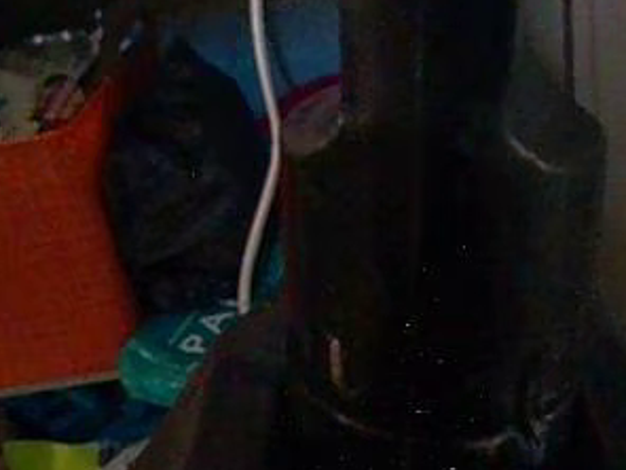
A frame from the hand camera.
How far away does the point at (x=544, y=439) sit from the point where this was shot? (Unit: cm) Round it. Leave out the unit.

6

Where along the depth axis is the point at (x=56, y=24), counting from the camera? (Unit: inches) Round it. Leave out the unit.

31

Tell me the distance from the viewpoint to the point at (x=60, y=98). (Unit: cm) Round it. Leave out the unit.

69

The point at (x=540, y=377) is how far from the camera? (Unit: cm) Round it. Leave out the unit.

6

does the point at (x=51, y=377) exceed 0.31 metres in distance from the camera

Yes.

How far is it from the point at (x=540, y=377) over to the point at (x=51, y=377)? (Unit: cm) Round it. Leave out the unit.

66

